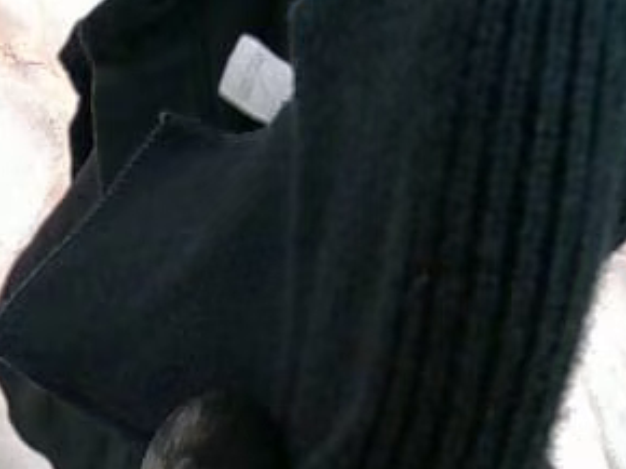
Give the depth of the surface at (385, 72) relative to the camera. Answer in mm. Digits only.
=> 68
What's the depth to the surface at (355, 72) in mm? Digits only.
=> 71
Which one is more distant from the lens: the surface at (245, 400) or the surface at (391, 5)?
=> surface at (245, 400)
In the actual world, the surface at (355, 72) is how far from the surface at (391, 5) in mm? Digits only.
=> 6
